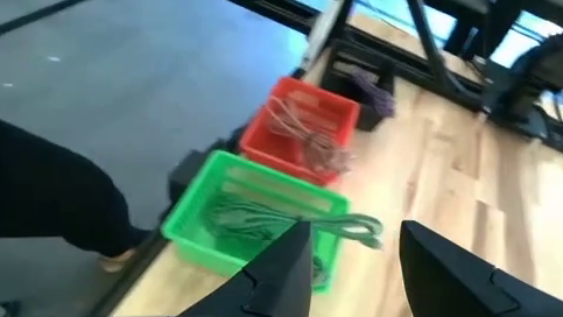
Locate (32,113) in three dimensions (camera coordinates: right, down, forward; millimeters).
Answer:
(-948, -170, 1563)

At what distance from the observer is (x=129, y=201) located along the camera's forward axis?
1.37 metres

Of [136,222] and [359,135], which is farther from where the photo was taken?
[136,222]

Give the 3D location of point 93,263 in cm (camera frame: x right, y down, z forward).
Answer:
(-57.0, 32.4, 121.3)

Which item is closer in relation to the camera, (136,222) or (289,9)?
(289,9)

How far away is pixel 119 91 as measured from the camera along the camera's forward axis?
5.671ft

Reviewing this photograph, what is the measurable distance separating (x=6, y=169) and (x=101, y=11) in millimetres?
1842

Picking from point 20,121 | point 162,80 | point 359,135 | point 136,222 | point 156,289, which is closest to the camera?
point 156,289

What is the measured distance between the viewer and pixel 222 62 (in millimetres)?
2019

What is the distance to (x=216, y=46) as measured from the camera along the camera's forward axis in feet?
6.92

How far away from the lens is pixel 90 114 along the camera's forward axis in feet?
5.28

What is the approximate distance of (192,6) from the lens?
2342mm

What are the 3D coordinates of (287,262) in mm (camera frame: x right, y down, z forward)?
(1, 21, 77)

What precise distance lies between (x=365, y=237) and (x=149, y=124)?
1.44m

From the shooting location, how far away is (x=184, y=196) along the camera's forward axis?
0.36 metres

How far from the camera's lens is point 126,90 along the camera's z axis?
1.74 metres

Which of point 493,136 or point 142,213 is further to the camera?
point 142,213

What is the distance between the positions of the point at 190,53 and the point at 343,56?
1.53 metres

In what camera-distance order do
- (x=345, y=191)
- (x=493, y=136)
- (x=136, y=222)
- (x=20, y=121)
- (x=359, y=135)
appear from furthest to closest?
(x=20, y=121), (x=136, y=222), (x=493, y=136), (x=359, y=135), (x=345, y=191)

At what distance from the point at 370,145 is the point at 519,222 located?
24.0cm

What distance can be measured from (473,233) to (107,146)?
4.564ft

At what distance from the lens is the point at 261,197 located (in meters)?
0.43

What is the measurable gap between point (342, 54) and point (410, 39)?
23.2 cm
